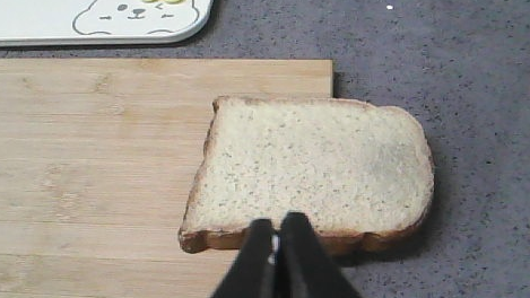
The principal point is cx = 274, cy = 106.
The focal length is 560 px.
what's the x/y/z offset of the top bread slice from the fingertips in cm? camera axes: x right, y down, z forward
[3.8, 0.1, 21.1]
